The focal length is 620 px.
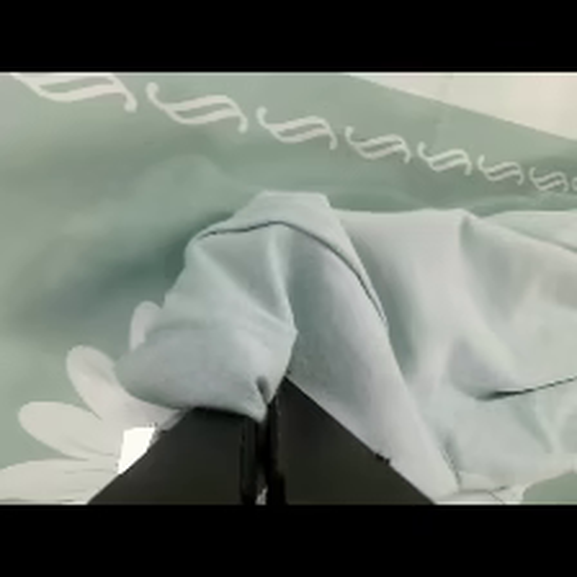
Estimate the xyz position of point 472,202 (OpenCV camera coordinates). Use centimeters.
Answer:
(8.3, -3.9, 25.2)

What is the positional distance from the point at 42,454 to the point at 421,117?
0.169m

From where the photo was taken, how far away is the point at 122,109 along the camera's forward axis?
16.2 cm

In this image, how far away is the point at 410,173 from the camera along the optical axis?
22.8 cm

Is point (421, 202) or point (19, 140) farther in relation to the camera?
point (421, 202)

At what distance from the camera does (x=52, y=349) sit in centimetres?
17.3

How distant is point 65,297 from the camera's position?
0.171m

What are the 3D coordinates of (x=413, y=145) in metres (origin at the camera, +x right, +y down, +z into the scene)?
(0.052, -0.056, 0.224)

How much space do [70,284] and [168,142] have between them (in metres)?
0.048

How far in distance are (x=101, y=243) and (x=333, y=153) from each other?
0.271 ft

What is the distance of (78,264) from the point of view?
170 millimetres

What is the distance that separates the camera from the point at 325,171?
0.206 metres

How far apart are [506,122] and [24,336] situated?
0.197 meters

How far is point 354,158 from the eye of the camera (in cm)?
21.1

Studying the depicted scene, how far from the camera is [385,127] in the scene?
214 millimetres

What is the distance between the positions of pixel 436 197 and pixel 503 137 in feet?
0.133

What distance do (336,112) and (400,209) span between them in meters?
0.050

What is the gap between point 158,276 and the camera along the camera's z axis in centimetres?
18.4

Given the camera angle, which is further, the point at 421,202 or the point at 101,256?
the point at 421,202

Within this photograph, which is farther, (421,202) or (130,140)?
(421,202)

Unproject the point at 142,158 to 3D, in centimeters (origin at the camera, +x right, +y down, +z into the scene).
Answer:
(-3.5, -3.8, 17.0)
